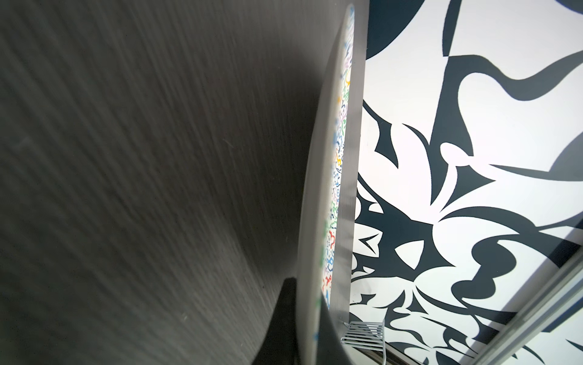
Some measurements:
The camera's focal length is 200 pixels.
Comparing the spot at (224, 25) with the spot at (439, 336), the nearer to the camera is the spot at (224, 25).
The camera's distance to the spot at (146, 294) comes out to 77 mm.
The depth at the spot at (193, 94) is 79 mm.
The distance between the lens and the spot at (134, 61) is 62 mm.
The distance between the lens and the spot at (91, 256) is 61 mm.
